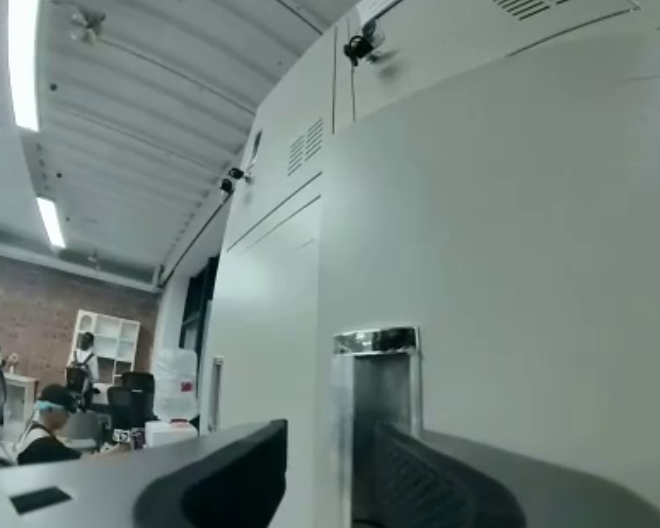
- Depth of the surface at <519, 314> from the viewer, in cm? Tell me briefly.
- The distance from the camera to the surface at <519, 314> is 9.8cm.
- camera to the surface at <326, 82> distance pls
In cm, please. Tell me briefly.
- Seen from the camera, the surface at <326, 82> lies at a depth of 34.7cm.
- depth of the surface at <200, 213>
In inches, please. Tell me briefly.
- From where the picture was taken, the surface at <200, 213> is about 108.3in away.
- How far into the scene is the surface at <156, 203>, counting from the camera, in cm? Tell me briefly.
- Looking through the camera, the surface at <156, 203> is about 260.5cm away.
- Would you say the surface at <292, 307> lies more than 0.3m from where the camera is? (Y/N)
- N.
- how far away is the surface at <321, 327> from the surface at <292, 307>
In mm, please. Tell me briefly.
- The estimated distance from the surface at <321, 327> to the surface at <292, 307> is 51mm.
